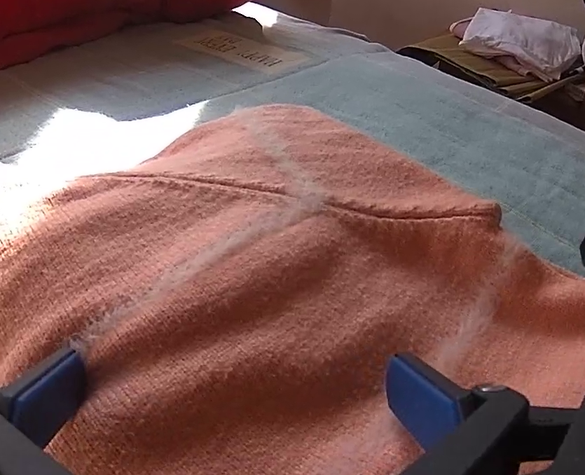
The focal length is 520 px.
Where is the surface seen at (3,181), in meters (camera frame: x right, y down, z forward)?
(-0.135, -0.026, 0.217)

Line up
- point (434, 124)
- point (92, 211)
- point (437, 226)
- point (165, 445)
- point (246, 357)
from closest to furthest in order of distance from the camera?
point (165, 445) < point (246, 357) < point (92, 211) < point (437, 226) < point (434, 124)

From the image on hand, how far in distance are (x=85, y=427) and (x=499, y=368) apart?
0.445 feet

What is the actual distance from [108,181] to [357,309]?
117 millimetres

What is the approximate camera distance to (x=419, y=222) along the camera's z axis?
8.74 inches

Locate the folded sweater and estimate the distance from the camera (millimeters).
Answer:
(255, 265), 179 millimeters

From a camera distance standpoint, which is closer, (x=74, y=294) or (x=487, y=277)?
(x=74, y=294)

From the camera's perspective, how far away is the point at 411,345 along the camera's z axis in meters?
0.176

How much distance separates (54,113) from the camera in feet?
1.263

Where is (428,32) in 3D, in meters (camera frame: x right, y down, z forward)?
(0.435, -0.633, 1.504)

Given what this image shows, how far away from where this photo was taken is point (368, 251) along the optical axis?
0.211 meters

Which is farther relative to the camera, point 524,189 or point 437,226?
point 524,189

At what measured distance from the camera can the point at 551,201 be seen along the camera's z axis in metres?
0.371

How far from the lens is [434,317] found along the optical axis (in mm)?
189

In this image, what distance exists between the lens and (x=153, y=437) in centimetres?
12.8

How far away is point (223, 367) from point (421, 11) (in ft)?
5.229

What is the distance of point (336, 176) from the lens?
0.802ft

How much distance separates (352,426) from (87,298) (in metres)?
0.091
